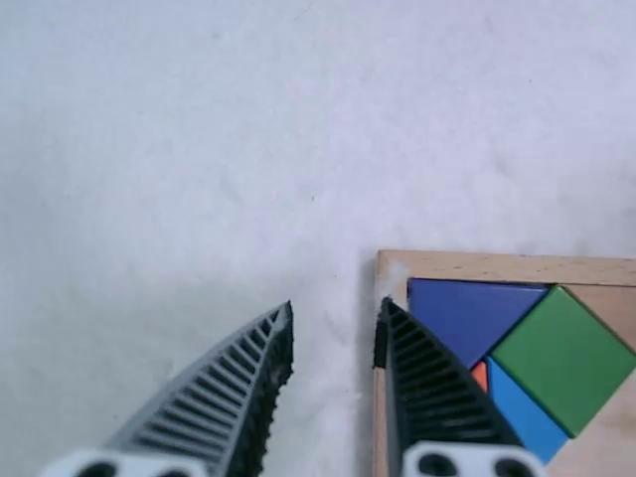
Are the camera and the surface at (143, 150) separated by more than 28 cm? No
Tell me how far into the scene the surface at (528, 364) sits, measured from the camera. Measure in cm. 13.3
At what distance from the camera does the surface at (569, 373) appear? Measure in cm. 13.2
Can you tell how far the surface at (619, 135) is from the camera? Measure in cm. 16.7
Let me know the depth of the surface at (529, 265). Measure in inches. 5.7
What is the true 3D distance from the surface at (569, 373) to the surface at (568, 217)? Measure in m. 0.055
